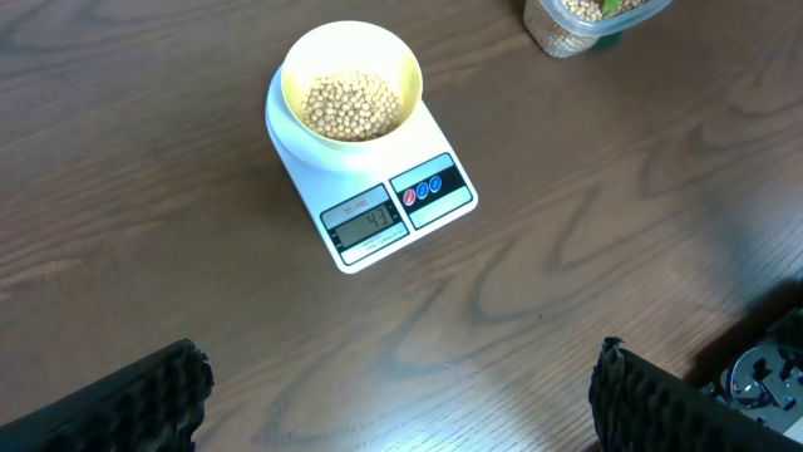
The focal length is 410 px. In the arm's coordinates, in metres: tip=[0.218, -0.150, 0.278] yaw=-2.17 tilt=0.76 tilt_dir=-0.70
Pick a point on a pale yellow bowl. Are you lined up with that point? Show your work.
Pale yellow bowl: pixel (349, 44)
Where the gripper would land if lowered vertically: (370, 357)
Error right in the picture: about -0.031 m
Error up in the picture: about 0.271 m
Picture right, in the arm's axes = (cos(yaw), sin(yaw)) = (cos(-2.17), sin(-2.17)) = (-0.564, -0.826)
Picture up, in the arm's axes = (-sin(yaw), cos(yaw)) = (0.826, -0.564)
Move = error right * picture right + error up * picture up = -0.031 * (-0.564, -0.826) + 0.271 * (0.826, -0.564) = (0.241, -0.127) m
New position = tip + move = (0.218, -0.150) + (0.241, -0.127) = (0.459, -0.277) m
Length of the move = sqrt(0.241^2 + (-0.127)^2) = 0.272 m
Lined up (within 0.02 m)? 0.272 >= 0.02, so no
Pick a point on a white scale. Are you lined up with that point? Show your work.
White scale: pixel (378, 207)
Where the gripper would land if lowered vertically: (370, 357)
Error right in the picture: about 0.002 m
Error up in the picture: about 0.133 m
Picture right, in the arm's axes = (cos(yaw), sin(yaw)) = (cos(-2.17), sin(-2.17)) = (-0.564, -0.826)
Picture up, in the arm's axes = (-sin(yaw), cos(yaw)) = (0.826, -0.564)
Move = error right * picture right + error up * picture up = 0.002 * (-0.564, -0.826) + 0.133 * (0.826, -0.564) = (0.109, -0.077) m
New position = tip + move = (0.218, -0.150) + (0.109, -0.077) = (0.327, -0.227) m
Length of the move = sqrt(0.109^2 + (-0.077)^2) = 0.133 m
Lined up (within 0.02 m)? 0.133 >= 0.02, so no
